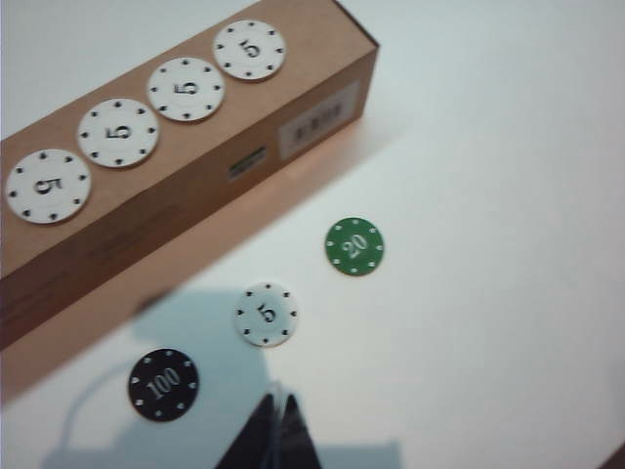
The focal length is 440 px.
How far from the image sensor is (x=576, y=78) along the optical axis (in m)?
0.338

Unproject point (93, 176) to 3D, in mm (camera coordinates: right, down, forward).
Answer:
(-111, -29, 217)

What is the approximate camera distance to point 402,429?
25.7cm

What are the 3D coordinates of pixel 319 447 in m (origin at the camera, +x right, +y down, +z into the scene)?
(-0.001, 0.119, 0.251)

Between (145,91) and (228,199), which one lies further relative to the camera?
(228,199)

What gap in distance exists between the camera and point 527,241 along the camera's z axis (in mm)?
296

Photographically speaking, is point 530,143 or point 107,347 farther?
point 530,143

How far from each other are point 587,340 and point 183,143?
0.268 metres

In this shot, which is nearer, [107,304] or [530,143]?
[107,304]

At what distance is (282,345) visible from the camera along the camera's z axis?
26.5 centimetres

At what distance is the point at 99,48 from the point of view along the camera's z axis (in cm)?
31.5

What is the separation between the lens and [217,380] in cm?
25.7

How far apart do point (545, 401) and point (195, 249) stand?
0.232 metres

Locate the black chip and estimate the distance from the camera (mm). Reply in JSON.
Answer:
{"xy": [163, 386], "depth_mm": 254}

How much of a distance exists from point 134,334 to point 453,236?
0.682 feet

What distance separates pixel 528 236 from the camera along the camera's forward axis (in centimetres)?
29.7

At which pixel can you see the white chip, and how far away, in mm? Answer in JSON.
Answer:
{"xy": [266, 313], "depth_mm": 269}

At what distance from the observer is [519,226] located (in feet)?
0.982

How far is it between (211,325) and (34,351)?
10.0 cm
